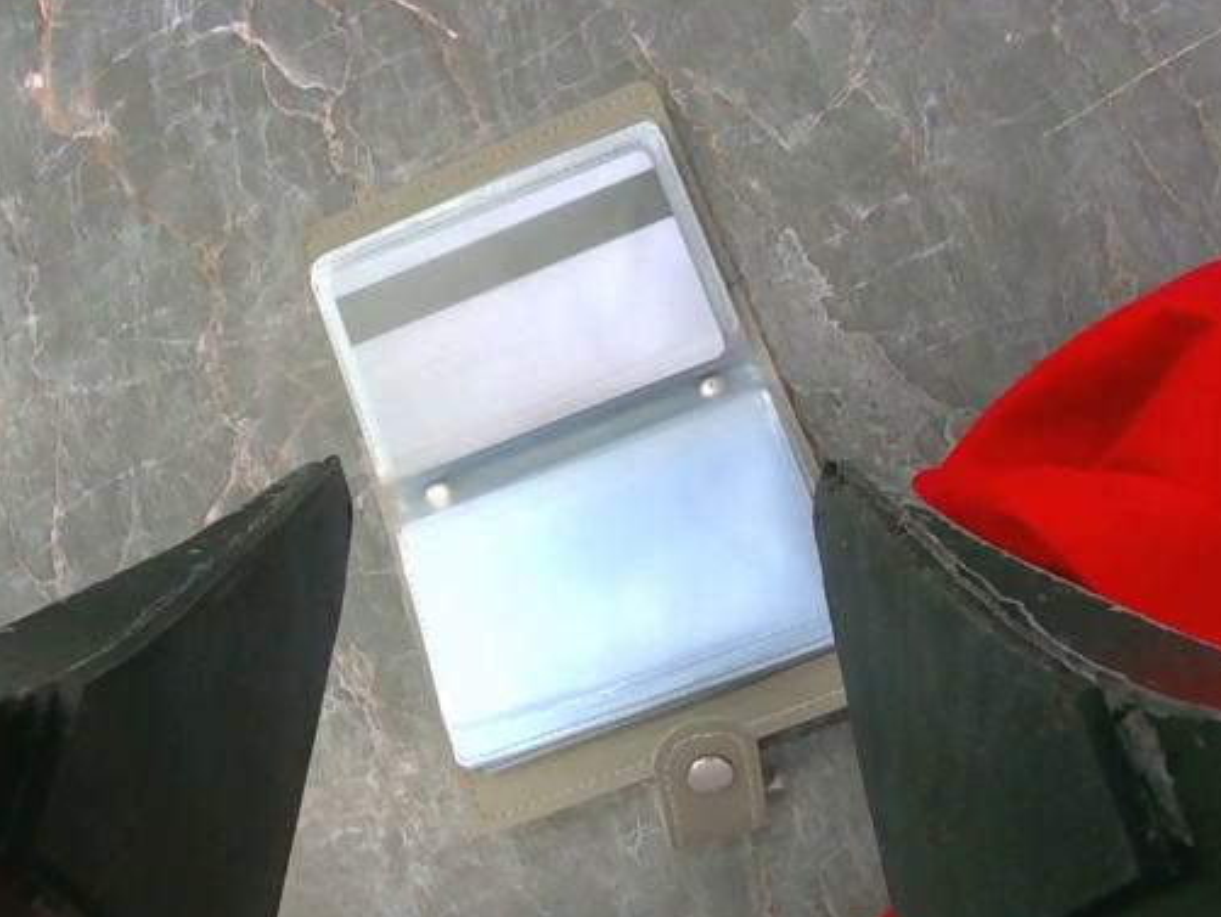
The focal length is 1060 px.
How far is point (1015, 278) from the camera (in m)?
0.252
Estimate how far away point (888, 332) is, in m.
0.254
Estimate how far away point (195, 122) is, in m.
0.296
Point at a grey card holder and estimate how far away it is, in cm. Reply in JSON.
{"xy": [570, 407], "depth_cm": 25.1}
